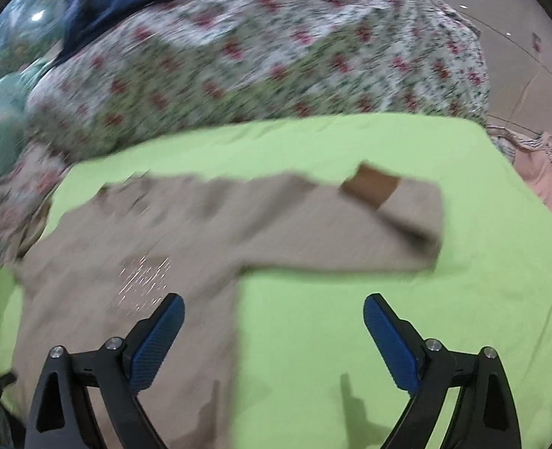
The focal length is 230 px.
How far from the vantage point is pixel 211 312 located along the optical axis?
203mm

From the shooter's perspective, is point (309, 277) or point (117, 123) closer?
point (309, 277)

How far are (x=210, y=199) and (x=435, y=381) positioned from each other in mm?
329

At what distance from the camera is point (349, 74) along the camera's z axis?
41.8 cm

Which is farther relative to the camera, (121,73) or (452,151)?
(121,73)

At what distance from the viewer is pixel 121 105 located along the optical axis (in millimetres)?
426

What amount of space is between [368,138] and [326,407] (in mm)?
382

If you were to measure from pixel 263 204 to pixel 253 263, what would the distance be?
89 millimetres

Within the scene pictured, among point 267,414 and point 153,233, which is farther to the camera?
point 153,233

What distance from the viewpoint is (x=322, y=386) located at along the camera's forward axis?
14.9cm

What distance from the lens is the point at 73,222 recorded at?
1.116 feet

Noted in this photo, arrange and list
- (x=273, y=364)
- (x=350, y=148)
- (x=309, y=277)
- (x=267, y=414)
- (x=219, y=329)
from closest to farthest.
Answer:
(x=267, y=414) → (x=273, y=364) → (x=219, y=329) → (x=309, y=277) → (x=350, y=148)

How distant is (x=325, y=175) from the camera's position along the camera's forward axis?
0.320m

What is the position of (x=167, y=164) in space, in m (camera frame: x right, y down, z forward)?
(-0.211, -0.117, 0.407)

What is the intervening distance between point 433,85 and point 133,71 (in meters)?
0.705

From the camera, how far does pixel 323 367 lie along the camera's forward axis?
0.526 feet

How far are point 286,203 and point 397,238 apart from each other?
138mm

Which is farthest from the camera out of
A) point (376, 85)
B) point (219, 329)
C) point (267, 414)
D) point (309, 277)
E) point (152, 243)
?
point (376, 85)

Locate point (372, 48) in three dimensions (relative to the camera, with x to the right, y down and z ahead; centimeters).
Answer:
(21.4, -39.1, 37.4)

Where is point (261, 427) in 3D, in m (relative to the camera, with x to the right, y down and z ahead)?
(-0.011, 0.158, 0.130)

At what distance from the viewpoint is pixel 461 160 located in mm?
291

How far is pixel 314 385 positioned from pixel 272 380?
0.034m

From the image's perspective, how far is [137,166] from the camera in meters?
0.420
